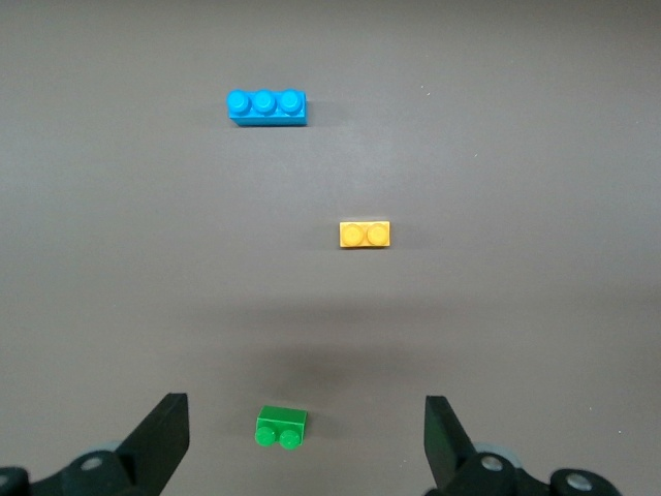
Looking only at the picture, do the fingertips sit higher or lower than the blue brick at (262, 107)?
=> In the picture, the fingertips appear lower than the blue brick at (262, 107).
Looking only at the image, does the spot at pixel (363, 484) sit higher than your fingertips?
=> No.
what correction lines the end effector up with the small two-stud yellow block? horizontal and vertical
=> Slide 2 in to the right and 2 in up.
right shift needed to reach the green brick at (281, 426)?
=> no
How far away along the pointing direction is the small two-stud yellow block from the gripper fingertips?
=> It's 13 in.
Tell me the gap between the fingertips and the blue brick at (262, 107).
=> Around 16 in, I'd say.
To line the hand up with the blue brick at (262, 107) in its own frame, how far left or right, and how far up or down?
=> The in-plane displacement from the gripper axis to the blue brick at (262, 107) amounts to 3 in to the left and 8 in up.
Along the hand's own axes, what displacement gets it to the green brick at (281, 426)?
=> In the end effector's own frame, reaching the green brick at (281, 426) takes a move of 2 in to the left, 8 in down and 14 in forward.
